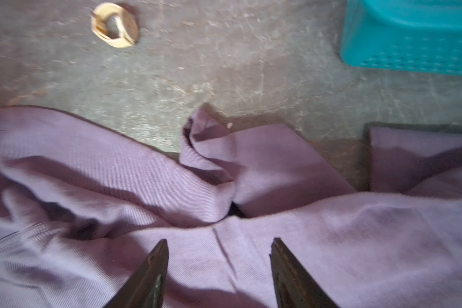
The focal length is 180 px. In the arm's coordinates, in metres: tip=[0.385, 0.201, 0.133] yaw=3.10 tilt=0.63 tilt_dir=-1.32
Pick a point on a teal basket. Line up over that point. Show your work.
Teal basket: at (399, 35)
Spot straight below the gripper: (232, 217)
Offset right in the image ≈ 0.127 m
Offset up in the image ≈ 0.130 m
Image right, in the arm's axes = (cos(yaw), sin(yaw)) = (cos(3.10), sin(3.10)) = (-0.999, 0.042)
Image up, in the arm's axes = (-sin(yaw), cos(yaw)) = (-0.042, -0.999)
Move = offset right * image right + offset up * image up = 0.127 * (-0.999, 0.042) + 0.130 * (-0.042, -0.999) = (-0.132, -0.125) m
Goal = tip + move = (0.385, 0.201) + (-0.132, -0.125) = (0.253, 0.076) m
Length of the move = sqrt((-0.132)^2 + (-0.125)^2) = 0.182 m
Lined up already (within 0.02 m)? 0.182 >= 0.02, so no
